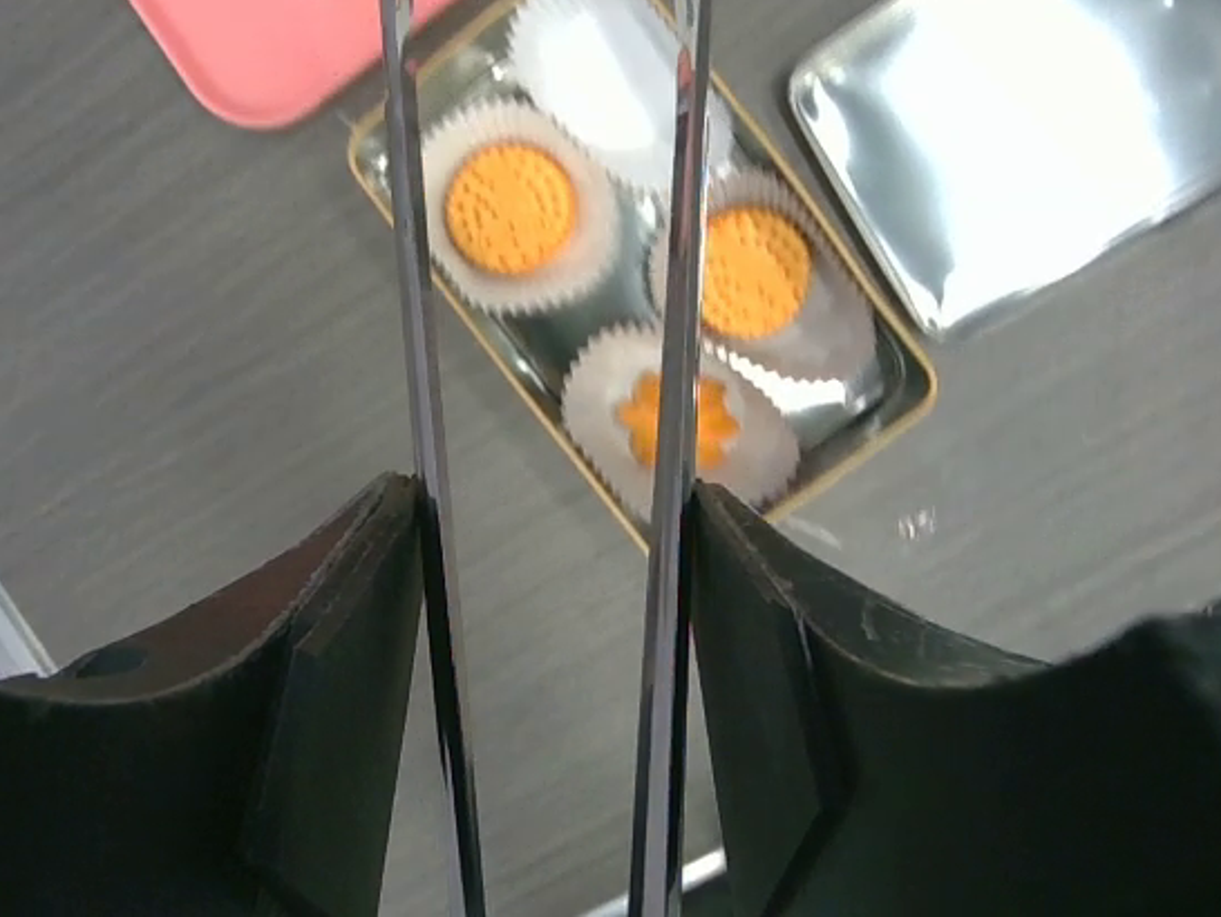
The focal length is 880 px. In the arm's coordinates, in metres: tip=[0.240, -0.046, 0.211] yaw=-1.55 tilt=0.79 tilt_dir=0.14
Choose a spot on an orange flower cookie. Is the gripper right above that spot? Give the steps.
Orange flower cookie: pixel (638, 412)
Where the gripper would land: (616, 388)
Offset right in the picture ≈ 0.008 m
Offset up in the picture ≈ -0.009 m
Picture right, in the arm's axes = (cos(yaw), sin(yaw)) = (cos(-1.55), sin(-1.55)) = (0.021, -1.000)
Picture up, in the arm's axes = (-sin(yaw), cos(yaw)) = (1.000, 0.021)
Move = offset right × picture right + offset up × picture up = 0.008 × (0.021, -1.000) + (-0.009) × (1.000, 0.021) = (-0.009, -0.008) m
New position = tip + move = (0.240, -0.046) + (-0.009, -0.008) = (0.231, -0.054) m
Length of the move = √((-0.009)² + (-0.008)²) = 0.012 m
Lined up (within 0.02 m)? 0.012 < 0.02, so yes
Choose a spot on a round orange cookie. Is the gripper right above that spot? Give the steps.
Round orange cookie: pixel (513, 211)
Where the gripper would land: (616, 388)
Offset right in the picture ≈ -0.039 m
Offset up in the picture ≈ 0.066 m
Picture right, in the arm's axes = (cos(yaw), sin(yaw)) = (cos(-1.55), sin(-1.55)) = (0.021, -1.000)
Picture up, in the arm's axes = (-sin(yaw), cos(yaw)) = (1.000, 0.021)
Move = offset right × picture right + offset up × picture up = -0.039 × (0.021, -1.000) + 0.066 × (1.000, 0.021) = (0.065, 0.040) m
New position = tip + move = (0.240, -0.046) + (0.065, 0.040) = (0.305, -0.006) m
Length of the move = √(0.065² + 0.040²) = 0.076 m
Lined up (within 0.02 m)? 0.076 ≥ 0.02, so no
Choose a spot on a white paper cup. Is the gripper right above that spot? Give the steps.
White paper cup: pixel (573, 273)
Where the gripper would land: (616, 388)
Offset right in the picture ≈ -0.017 m
Offset up in the picture ≈ 0.043 m
Picture right, in the arm's axes = (cos(yaw), sin(yaw)) = (cos(-1.55), sin(-1.55)) = (0.021, -1.000)
Picture up, in the arm's axes = (-sin(yaw), cos(yaw)) = (1.000, 0.021)
Move = offset right × picture right + offset up × picture up = -0.017 × (0.021, -1.000) + 0.043 × (1.000, 0.021) = (0.043, 0.018) m
New position = tip + move = (0.240, -0.046) + (0.043, 0.018) = (0.283, -0.028) m
Length of the move = √(0.043² + 0.018²) = 0.047 m
Lined up (within 0.02 m)? 0.047 ≥ 0.02, so no
